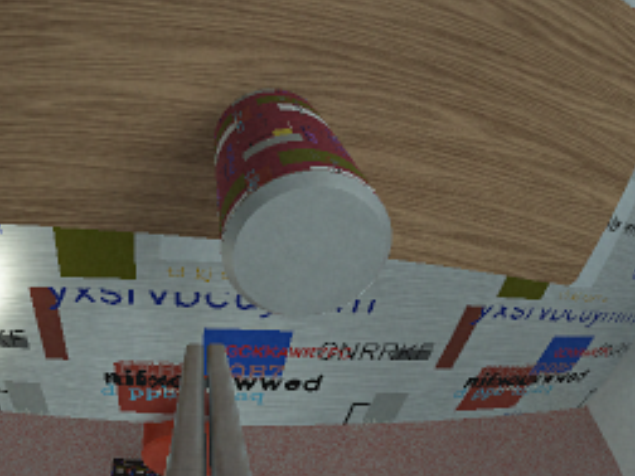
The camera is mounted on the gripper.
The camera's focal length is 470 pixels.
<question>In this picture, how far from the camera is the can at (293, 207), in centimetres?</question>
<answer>About 16.0 centimetres</answer>
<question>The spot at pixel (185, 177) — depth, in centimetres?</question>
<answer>About 27.3 centimetres</answer>
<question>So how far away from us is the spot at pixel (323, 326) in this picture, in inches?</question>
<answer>About 14.4 inches</answer>
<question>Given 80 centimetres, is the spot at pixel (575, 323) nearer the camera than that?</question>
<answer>Yes</answer>
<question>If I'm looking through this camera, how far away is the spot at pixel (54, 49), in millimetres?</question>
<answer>About 212 millimetres</answer>
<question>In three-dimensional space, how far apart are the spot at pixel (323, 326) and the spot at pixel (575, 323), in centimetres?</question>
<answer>About 27.9 centimetres</answer>
